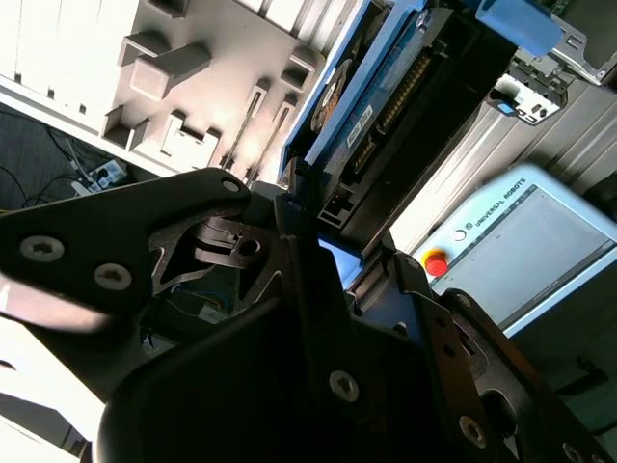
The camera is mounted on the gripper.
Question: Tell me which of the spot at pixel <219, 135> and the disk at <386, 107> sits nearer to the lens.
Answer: the disk at <386, 107>

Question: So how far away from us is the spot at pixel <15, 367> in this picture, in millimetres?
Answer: 70 millimetres

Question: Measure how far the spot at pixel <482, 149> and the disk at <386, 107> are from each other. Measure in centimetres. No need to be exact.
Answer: 41 centimetres

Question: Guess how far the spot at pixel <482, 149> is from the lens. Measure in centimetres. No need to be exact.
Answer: 48 centimetres

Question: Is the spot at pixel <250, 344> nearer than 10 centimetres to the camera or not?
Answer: yes

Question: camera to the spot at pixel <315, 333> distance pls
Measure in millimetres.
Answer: 76 millimetres

